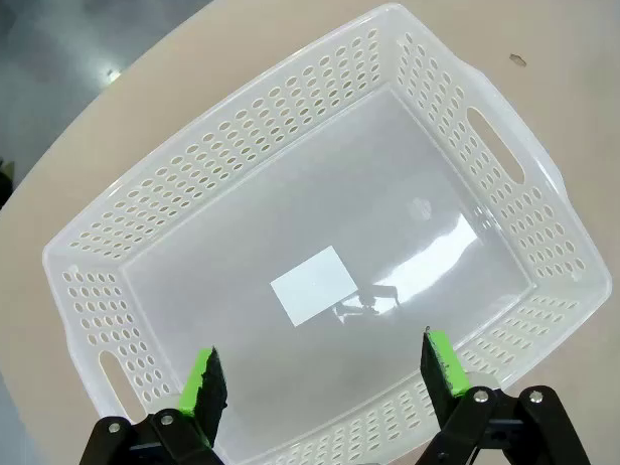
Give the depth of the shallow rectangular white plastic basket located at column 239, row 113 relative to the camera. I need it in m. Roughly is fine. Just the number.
0.20
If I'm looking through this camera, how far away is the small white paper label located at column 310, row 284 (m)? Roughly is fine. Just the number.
0.24
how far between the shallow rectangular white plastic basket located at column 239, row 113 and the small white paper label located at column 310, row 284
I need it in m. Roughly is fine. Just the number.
0.12
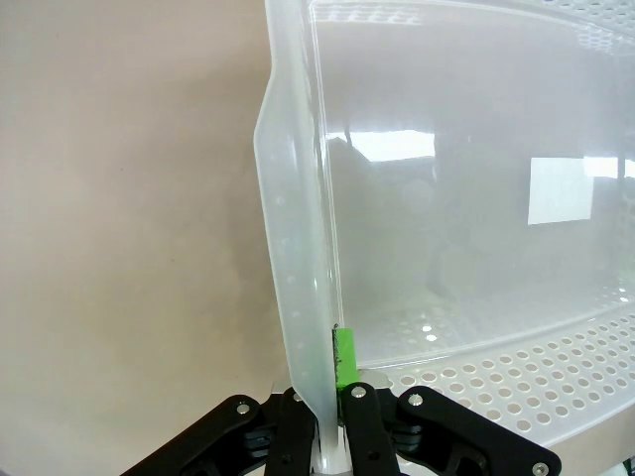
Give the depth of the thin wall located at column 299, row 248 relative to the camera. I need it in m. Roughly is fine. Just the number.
0.09
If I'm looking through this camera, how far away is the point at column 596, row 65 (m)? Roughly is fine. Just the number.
0.15
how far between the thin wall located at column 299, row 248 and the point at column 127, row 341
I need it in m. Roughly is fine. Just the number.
0.15
